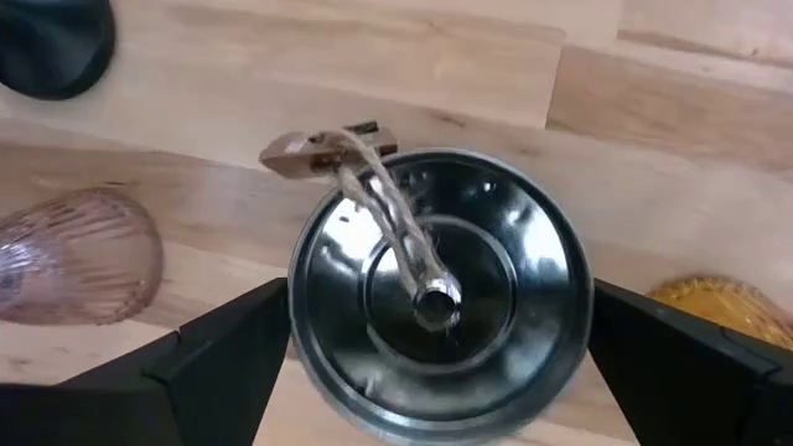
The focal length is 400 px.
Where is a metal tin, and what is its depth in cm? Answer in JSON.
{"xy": [434, 388], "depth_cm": 9.7}
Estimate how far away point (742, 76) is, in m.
0.179
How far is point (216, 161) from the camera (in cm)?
20.1
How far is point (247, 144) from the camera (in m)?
0.199
